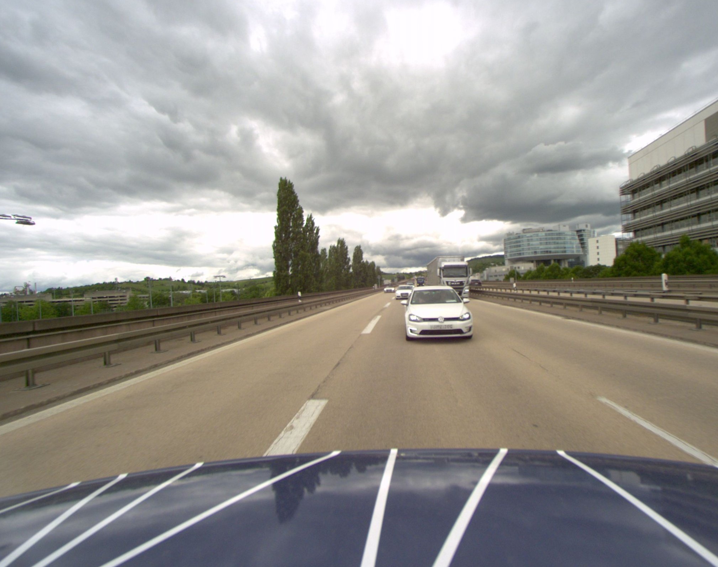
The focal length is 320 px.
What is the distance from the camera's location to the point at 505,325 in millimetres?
11479

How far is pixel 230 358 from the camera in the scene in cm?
831

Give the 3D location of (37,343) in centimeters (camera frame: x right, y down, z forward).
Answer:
(-599, 114, 685)

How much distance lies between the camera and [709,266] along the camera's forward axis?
29.2 metres

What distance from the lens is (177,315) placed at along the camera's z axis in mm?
10538

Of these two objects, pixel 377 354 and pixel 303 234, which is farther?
pixel 303 234

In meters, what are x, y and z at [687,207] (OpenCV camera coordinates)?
(56.93, -13.14, 50.14)

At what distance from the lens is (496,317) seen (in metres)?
14.1

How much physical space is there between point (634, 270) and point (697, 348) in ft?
139

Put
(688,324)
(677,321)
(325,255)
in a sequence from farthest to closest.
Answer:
(325,255) → (688,324) → (677,321)

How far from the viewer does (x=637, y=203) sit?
6363cm

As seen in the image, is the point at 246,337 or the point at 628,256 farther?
the point at 628,256

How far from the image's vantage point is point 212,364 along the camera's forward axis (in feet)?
25.0

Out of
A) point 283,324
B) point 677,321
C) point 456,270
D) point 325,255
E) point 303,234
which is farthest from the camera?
point 325,255

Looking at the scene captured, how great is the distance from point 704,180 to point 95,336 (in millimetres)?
74791

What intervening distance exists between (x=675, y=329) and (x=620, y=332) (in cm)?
126

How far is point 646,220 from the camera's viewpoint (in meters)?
59.2

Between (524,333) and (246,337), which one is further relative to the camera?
(246,337)

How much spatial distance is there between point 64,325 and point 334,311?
14634 millimetres

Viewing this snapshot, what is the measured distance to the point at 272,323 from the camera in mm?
14950

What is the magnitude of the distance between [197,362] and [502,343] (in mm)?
7538

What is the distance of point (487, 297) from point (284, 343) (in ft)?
75.9

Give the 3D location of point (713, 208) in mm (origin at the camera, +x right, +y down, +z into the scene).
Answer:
(54091, -11428, 43703)
